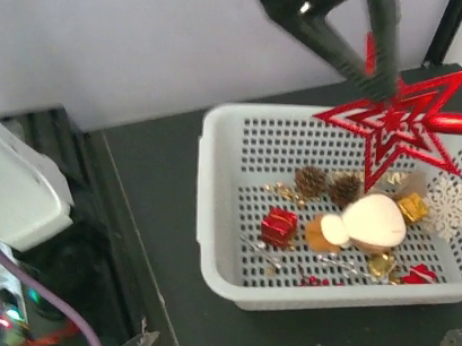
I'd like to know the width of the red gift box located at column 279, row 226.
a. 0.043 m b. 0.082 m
a
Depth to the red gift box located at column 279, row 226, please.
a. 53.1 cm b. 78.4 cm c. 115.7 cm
a
